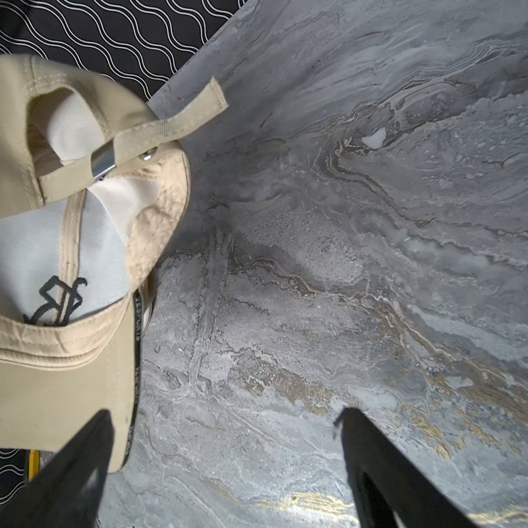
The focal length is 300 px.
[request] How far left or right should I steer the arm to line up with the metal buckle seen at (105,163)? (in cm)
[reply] My estimate is 7.3cm to the left.
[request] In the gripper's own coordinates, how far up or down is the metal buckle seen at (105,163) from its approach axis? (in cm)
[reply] Go 5.8cm up.
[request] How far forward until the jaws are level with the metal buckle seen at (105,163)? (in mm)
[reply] 110mm in the pointing direction.
